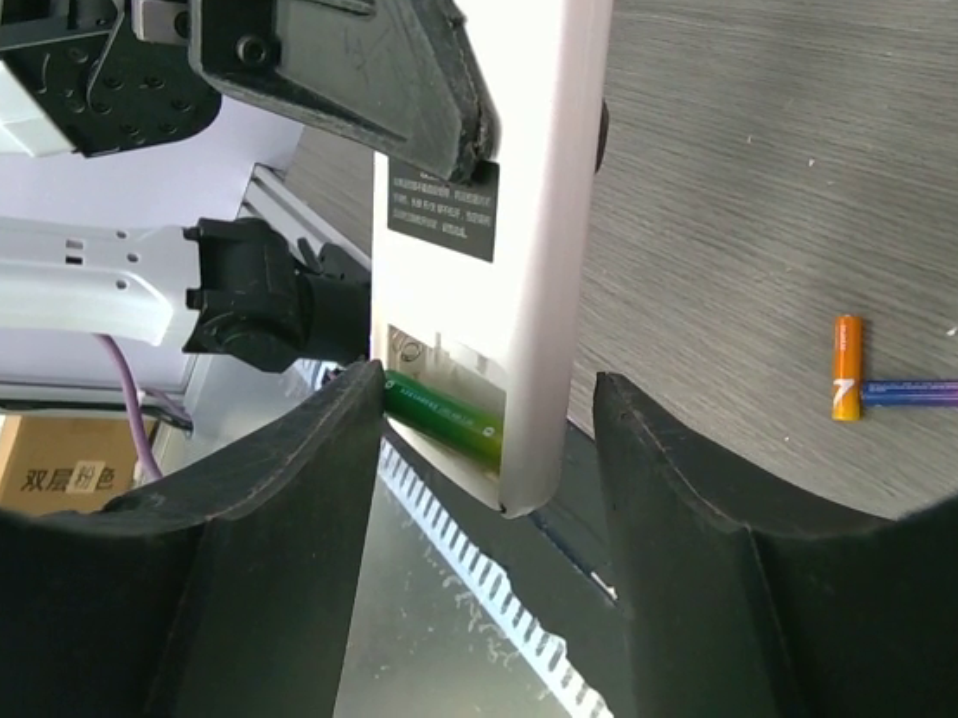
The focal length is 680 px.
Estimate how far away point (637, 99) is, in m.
0.380
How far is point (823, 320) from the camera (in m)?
0.290
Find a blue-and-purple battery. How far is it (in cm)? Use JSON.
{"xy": [879, 393], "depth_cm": 26.2}
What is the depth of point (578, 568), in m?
0.358
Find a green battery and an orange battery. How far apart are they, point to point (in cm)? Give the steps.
Green battery: at (433, 414), depth ~ 14.0 cm
Orange battery: at (848, 327), depth ~ 27.4 cm
Offset in the image plane ~ 15.6 cm
Depth offset = 27.4 - 14.0 = 13.4 cm
Distance = sqrt(offset in the image plane**2 + depth offset**2) = sqrt(15.6**2 + 13.4**2) = 20.6 cm
